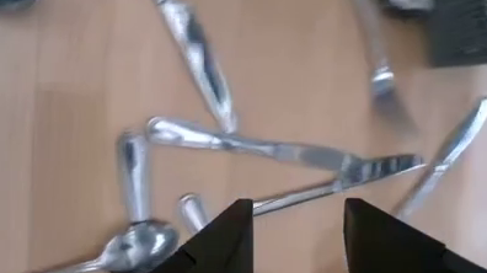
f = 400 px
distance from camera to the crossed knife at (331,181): 0.372 m
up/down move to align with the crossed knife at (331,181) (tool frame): 0.098 m down
